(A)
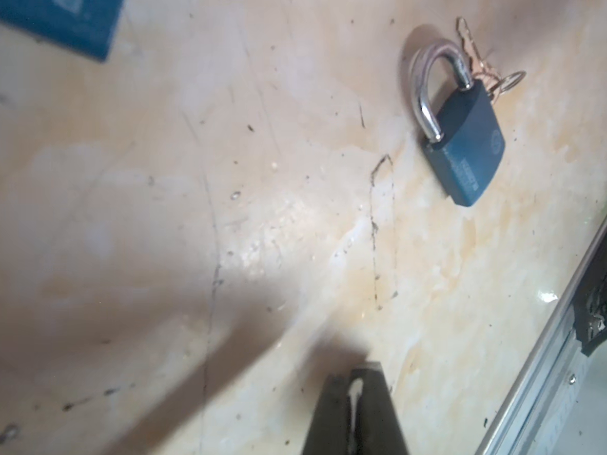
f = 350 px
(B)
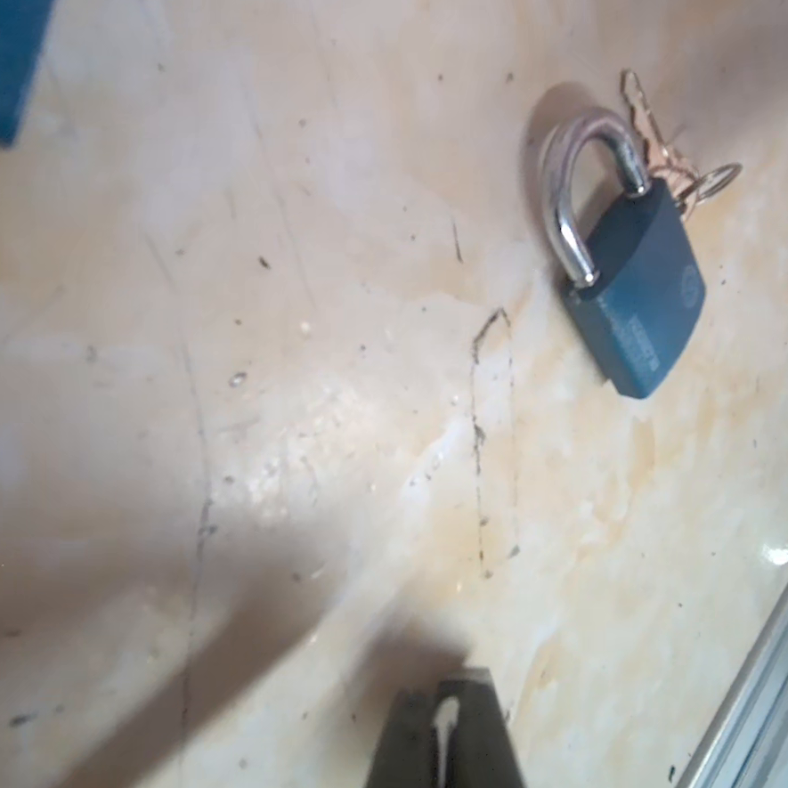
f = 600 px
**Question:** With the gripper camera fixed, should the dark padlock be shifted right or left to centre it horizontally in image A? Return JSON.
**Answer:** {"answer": "left"}

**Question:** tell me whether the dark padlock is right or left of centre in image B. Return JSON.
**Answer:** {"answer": "right"}

